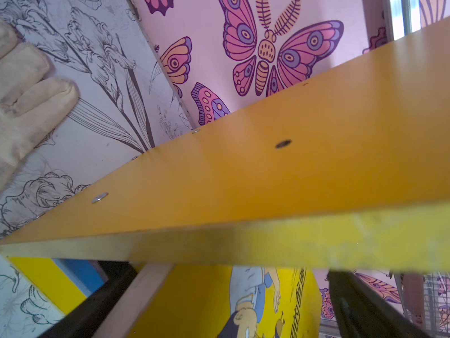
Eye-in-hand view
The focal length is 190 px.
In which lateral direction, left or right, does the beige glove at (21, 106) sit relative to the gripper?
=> Pretty sure it's left.
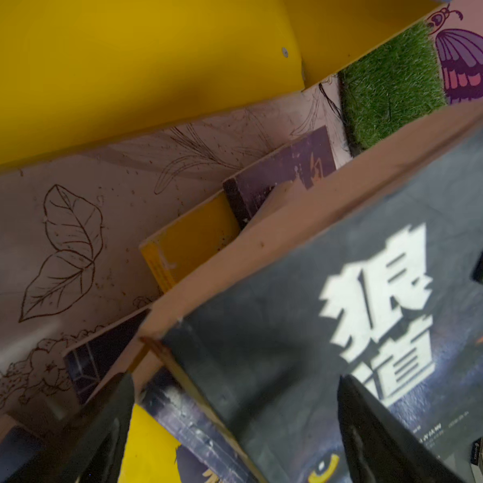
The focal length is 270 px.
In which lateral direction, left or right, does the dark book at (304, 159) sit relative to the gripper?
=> Pretty sure it's right.
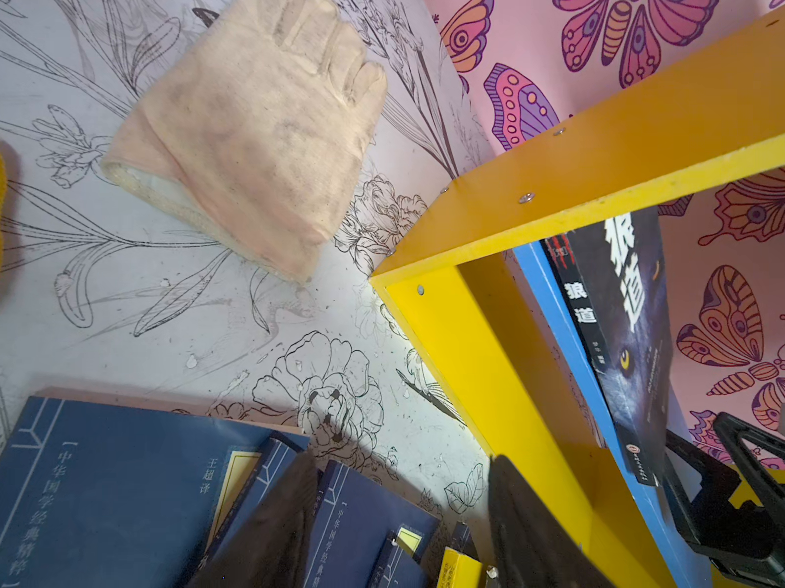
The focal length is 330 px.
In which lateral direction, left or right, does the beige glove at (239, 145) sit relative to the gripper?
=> Pretty sure it's left.
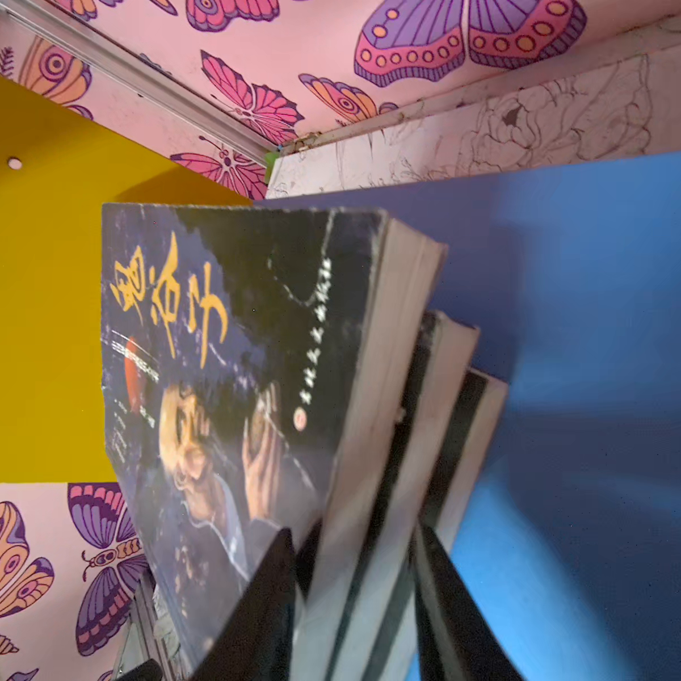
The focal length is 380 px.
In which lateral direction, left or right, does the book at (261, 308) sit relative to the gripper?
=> Pretty sure it's left.
